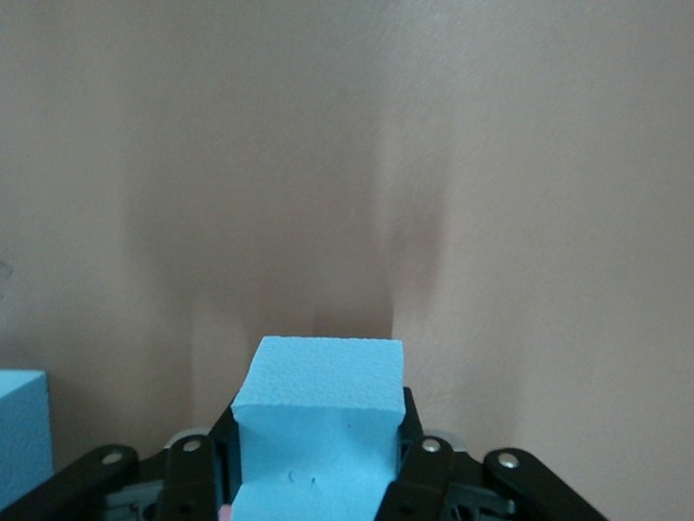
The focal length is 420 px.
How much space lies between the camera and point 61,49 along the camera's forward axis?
0.18 metres

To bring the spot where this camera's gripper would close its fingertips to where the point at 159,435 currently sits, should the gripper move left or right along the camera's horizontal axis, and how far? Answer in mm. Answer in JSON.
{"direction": "left", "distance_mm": 85}

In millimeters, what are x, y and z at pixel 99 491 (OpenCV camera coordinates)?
(-58, 52, 96)

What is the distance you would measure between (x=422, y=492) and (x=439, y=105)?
15.5 cm

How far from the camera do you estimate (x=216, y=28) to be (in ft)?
0.60

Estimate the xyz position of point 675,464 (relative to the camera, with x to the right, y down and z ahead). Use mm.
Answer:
(161, 98, 207)

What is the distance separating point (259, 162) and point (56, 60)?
10.0cm

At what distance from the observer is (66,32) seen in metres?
0.18

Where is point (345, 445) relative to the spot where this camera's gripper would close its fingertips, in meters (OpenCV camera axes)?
(0.009, -0.007, -0.036)

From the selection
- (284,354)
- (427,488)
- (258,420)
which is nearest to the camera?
(427,488)

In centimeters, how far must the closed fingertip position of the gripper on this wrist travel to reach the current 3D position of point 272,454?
3.7

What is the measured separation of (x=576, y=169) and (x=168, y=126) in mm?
185

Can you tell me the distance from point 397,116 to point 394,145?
0.01 metres

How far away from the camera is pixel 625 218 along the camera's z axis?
0.627 feet

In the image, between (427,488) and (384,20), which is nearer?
(427,488)

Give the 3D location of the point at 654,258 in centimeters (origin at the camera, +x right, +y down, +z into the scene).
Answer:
(14.1, -0.3, 19.3)

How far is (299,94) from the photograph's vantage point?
0.609 feet

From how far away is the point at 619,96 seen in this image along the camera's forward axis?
0.604ft

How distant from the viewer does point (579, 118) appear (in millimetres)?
186

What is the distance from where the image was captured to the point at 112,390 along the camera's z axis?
205 millimetres

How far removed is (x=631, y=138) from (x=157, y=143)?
0.699 feet

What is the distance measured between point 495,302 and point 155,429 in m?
0.18

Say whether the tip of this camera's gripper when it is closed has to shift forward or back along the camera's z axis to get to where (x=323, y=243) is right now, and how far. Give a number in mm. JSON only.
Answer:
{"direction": "forward", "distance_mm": 30}

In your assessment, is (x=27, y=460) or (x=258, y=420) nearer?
(x=258, y=420)

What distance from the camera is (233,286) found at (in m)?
0.20

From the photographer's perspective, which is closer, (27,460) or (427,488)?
(427,488)

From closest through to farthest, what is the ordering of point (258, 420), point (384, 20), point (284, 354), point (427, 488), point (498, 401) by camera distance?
1. point (427, 488)
2. point (258, 420)
3. point (284, 354)
4. point (384, 20)
5. point (498, 401)
